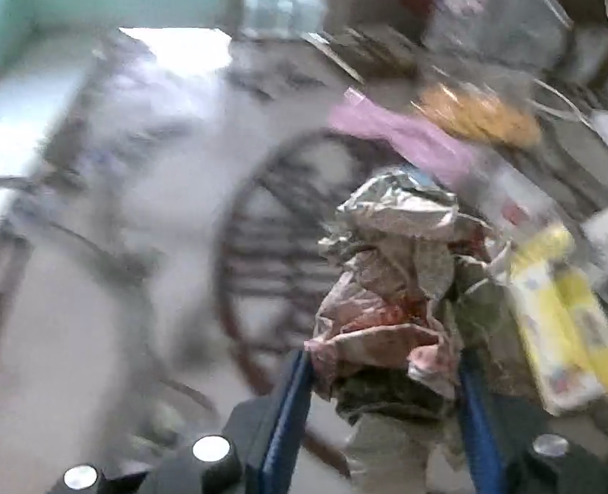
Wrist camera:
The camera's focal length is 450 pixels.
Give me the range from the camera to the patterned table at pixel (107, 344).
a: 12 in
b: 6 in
a
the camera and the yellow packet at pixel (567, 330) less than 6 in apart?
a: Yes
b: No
b
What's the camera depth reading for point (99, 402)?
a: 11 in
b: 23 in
a
